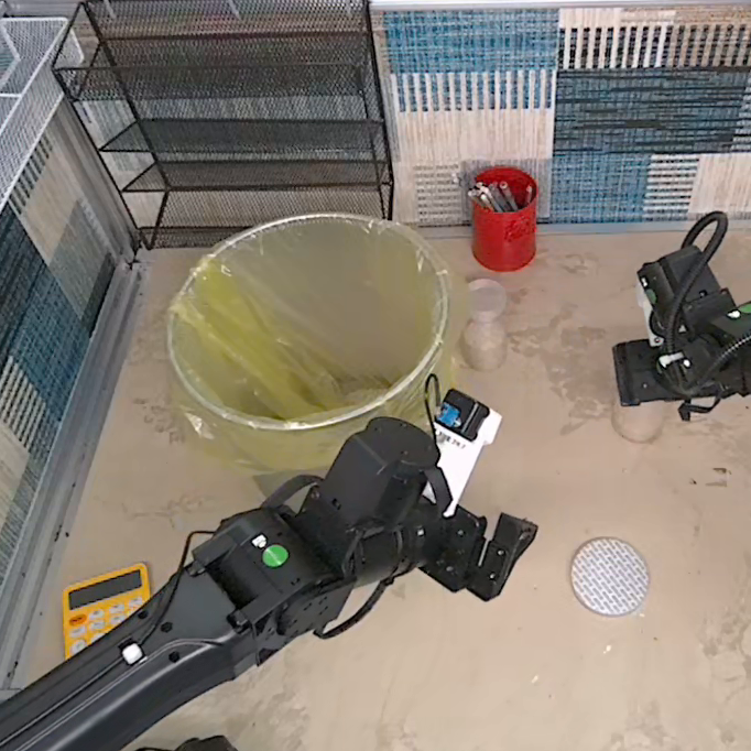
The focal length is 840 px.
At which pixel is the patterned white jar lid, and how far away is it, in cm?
(609, 576), 89.3 cm
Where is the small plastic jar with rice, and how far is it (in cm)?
(482, 343), 104.2 cm
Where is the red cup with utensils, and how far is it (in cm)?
(503, 199), 105.8 cm
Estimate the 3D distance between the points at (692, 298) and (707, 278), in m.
0.025
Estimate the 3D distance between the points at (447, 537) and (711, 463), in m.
0.444
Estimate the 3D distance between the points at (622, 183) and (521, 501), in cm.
50.9
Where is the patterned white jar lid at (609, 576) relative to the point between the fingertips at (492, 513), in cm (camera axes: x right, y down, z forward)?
12.4, 10.0, 13.5
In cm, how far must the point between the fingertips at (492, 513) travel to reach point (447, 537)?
10.5
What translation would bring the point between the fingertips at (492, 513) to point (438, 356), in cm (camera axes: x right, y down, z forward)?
-4.9, -14.3, -0.6
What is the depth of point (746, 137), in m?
1.168
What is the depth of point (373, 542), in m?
0.596
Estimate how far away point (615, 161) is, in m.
1.192
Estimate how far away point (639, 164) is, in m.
1.197
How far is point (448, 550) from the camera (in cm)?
66.1
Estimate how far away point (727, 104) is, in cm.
112.0
